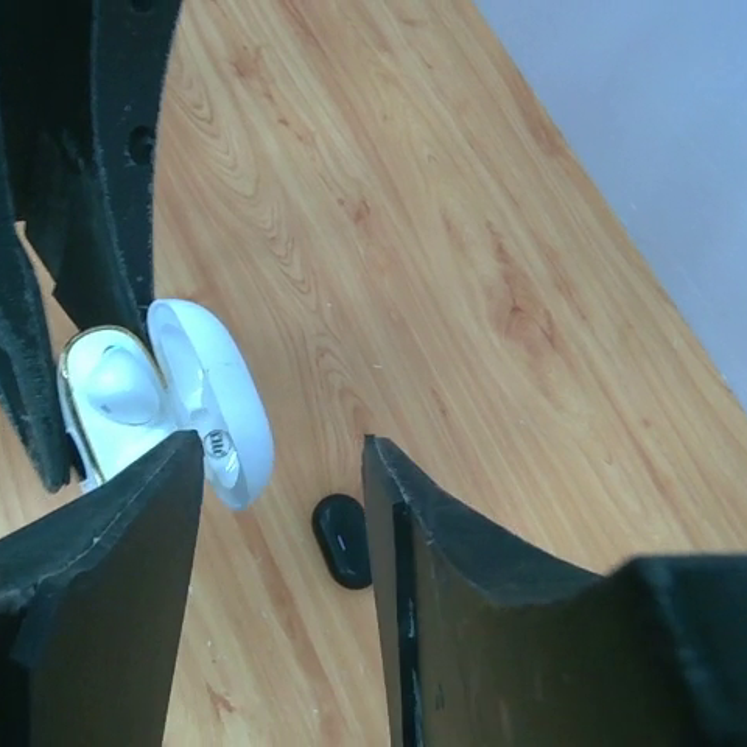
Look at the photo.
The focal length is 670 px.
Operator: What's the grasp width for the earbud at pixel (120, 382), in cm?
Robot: I'd estimate 1.7 cm.
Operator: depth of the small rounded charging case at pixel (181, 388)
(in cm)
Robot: Estimated at 15.4 cm.
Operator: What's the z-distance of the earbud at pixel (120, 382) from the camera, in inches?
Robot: About 5.8 in.
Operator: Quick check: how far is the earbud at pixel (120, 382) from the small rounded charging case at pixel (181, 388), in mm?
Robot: Approximately 14 mm.
